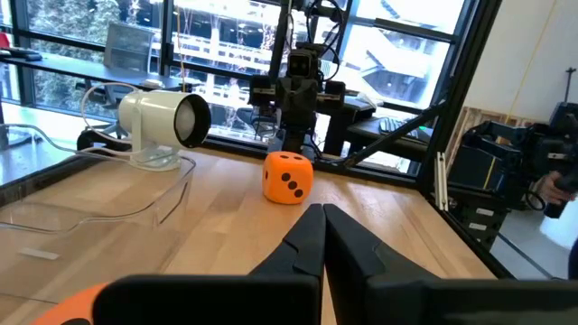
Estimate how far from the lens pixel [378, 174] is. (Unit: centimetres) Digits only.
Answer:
76.5
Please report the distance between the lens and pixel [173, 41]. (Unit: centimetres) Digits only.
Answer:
288.4
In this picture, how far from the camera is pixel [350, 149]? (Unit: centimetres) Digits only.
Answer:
114.8
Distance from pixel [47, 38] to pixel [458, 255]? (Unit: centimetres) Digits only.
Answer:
370.9
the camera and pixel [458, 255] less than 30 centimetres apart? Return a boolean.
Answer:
False
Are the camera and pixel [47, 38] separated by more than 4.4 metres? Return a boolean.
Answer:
False
